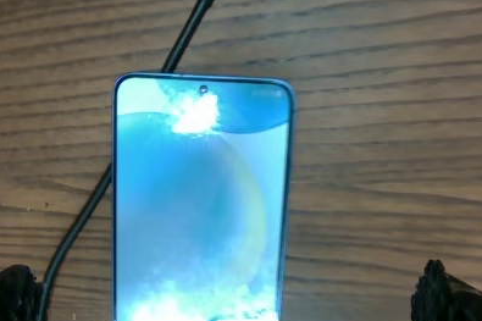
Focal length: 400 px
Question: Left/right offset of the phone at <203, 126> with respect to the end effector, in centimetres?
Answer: Left by 1.2 centimetres

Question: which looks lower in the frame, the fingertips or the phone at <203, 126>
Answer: The fingertips

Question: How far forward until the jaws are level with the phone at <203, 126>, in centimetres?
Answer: 8.1 centimetres

